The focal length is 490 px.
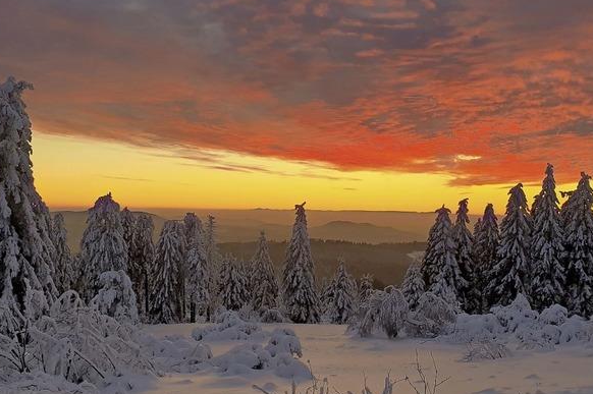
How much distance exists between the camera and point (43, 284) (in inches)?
656

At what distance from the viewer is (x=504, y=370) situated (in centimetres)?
965

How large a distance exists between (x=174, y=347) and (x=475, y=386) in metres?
7.78

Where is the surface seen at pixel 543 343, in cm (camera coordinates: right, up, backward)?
(633, -376, -1250)

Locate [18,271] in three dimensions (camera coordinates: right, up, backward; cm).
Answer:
(-916, -246, -1605)

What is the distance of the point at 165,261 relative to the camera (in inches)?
1732

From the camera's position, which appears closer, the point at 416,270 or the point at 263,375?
the point at 263,375

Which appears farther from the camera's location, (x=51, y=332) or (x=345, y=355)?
(x=345, y=355)

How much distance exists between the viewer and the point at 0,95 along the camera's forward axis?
15930mm

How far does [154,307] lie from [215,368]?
35.3m

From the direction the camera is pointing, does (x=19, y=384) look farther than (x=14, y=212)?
No

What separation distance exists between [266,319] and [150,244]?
47.0 ft

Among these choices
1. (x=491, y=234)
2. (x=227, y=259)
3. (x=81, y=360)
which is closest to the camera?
(x=81, y=360)

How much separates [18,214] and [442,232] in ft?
92.3

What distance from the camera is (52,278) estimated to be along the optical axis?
18.0 m

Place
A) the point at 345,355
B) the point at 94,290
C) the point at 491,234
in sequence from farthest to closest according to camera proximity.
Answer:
the point at 491,234, the point at 94,290, the point at 345,355

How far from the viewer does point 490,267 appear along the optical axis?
124 ft

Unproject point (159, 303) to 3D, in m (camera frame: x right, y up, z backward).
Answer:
(-12.24, -9.56, -43.47)

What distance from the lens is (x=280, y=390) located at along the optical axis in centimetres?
832

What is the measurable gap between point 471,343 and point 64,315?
10.9 metres

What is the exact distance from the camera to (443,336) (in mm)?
16517

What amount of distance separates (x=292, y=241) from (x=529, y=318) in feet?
100

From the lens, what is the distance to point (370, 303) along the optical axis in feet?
63.6
